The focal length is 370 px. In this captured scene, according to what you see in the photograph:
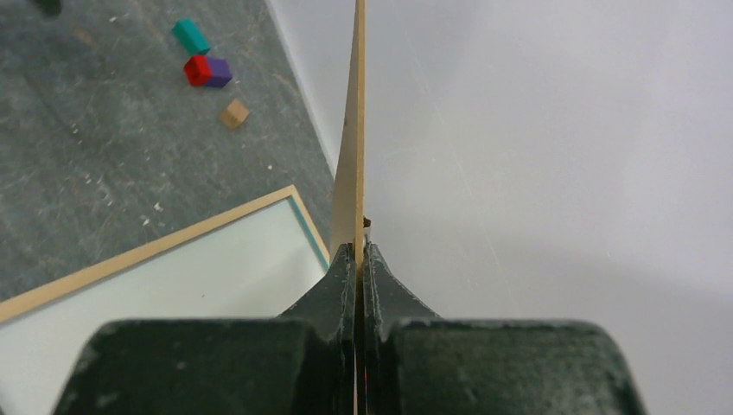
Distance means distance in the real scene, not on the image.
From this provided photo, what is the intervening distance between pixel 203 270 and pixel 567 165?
20.87 inches

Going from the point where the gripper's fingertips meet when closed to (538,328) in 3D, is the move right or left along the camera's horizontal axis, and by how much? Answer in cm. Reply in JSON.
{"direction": "right", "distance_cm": 1.7}

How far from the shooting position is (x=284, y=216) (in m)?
0.603

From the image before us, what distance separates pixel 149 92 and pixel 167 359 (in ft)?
1.869

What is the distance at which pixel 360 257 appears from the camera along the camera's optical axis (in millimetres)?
122

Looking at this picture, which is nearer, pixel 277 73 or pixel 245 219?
pixel 245 219

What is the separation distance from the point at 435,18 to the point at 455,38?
51 mm

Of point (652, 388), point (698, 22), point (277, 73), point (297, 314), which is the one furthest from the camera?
point (277, 73)

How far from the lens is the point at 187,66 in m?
0.552

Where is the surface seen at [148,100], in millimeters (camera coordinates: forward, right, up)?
(496, -289, 145)

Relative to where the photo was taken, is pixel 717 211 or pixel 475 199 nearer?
pixel 717 211

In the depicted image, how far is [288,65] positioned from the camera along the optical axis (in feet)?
2.471

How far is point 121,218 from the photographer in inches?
16.63

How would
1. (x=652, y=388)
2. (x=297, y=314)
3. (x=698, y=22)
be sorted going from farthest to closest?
1. (x=652, y=388)
2. (x=698, y=22)
3. (x=297, y=314)

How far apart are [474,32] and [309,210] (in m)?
0.399

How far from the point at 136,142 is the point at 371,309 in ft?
1.611

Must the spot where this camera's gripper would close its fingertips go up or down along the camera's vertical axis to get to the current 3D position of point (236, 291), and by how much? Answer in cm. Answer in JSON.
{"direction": "down", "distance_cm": 9.4}

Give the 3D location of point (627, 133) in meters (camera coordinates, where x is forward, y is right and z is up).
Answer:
(0.505, 0.359, 0.103)

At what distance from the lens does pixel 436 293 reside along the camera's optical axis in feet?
2.283

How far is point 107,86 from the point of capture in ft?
1.508

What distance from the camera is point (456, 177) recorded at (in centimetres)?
64.3

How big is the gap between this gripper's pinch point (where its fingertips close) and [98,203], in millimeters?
392

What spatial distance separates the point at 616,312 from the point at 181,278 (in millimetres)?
603

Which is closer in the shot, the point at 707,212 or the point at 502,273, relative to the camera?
the point at 707,212

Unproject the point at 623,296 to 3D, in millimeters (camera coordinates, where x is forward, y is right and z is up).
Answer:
(536, 375, -126)

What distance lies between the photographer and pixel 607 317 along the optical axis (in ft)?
1.811

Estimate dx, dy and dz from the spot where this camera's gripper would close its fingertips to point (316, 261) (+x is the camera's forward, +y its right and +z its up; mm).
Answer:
(473, -78, -71)
